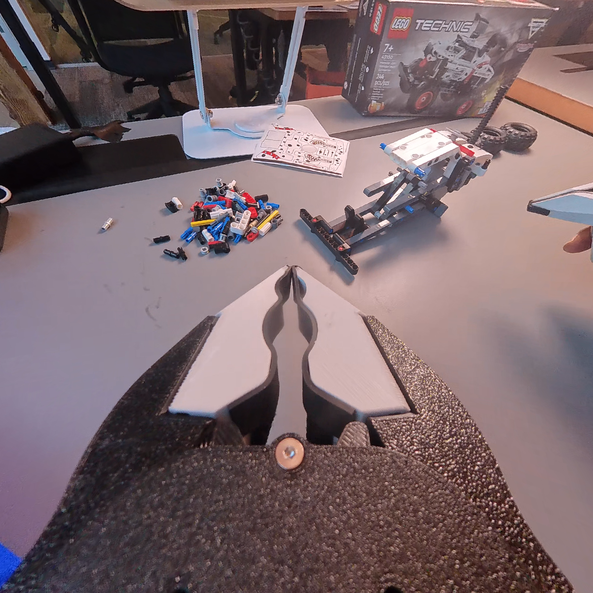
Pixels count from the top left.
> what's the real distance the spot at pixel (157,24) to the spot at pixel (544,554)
235.8cm
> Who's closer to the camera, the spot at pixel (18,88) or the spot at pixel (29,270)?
The spot at pixel (29,270)
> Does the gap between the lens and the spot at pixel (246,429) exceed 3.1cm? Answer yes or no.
Yes
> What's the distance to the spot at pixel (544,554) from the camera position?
4.3cm
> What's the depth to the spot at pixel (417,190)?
26.0cm
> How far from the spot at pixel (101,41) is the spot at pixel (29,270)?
210.3cm
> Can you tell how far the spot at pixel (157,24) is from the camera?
147.8cm
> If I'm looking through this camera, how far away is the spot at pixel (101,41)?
145.4cm
